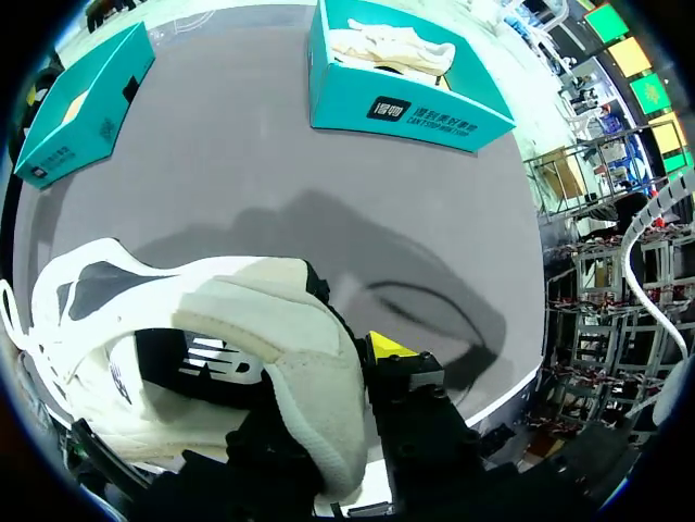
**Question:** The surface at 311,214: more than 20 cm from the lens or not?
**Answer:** yes

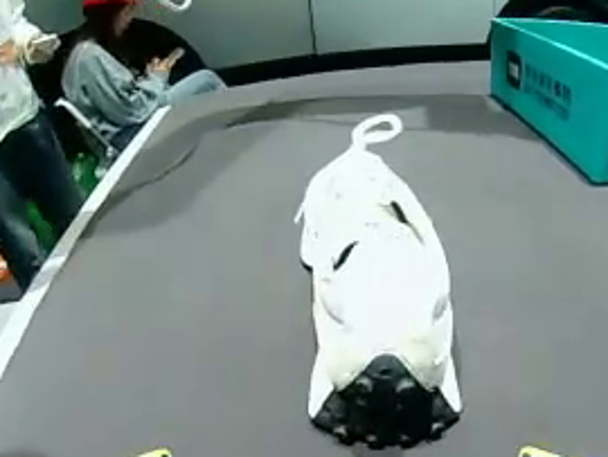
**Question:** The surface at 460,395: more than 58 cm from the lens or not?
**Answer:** no

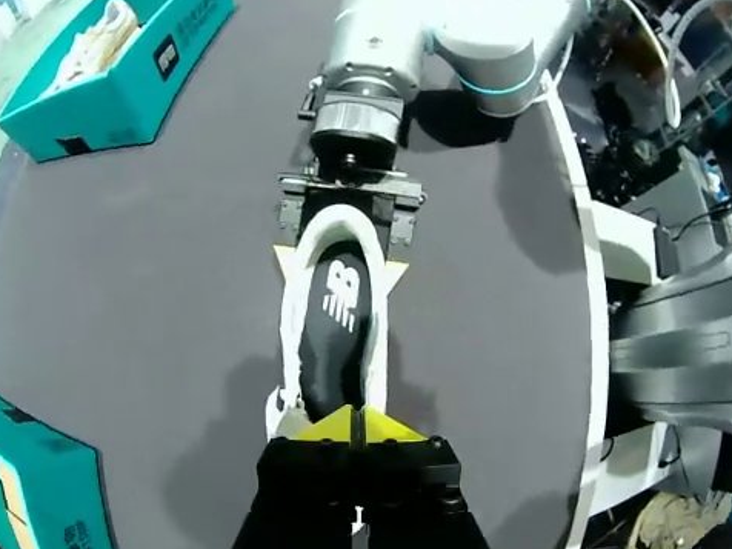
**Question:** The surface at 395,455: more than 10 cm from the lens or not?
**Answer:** no

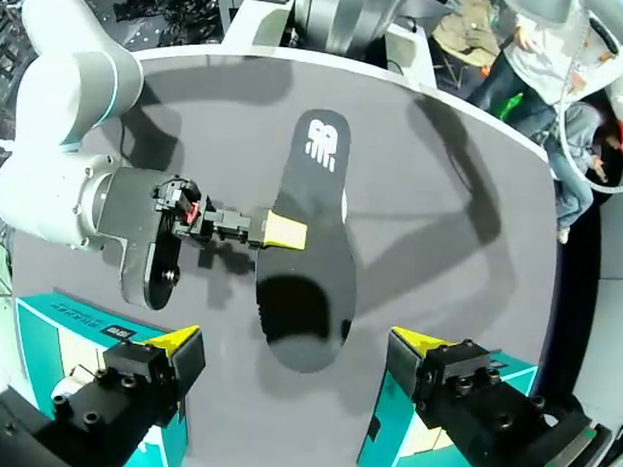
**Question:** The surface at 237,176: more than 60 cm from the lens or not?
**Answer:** no

